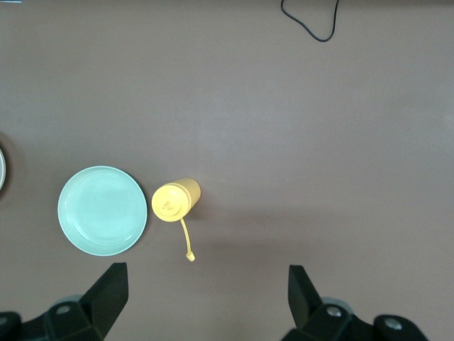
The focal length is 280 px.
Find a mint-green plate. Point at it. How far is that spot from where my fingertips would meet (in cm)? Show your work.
Where the fingertips would meet: at (210, 271), depth ≈ 16.4 cm
Mint-green plate: at (101, 202), depth ≈ 61.3 cm
Ahead = object depth − fingertip depth = 61.3 − 16.4 = 44.9 cm
Right of the fingertips ≈ -27.4 cm
Down from the fingertips ≈ 0.8 cm
Total distance = √(ahead² + right² + down²) = √(44.9² + (-27.4)² + 0.8²) = 52.6 cm
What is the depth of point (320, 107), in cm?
60.3
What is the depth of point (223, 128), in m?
0.61
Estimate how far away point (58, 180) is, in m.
0.62
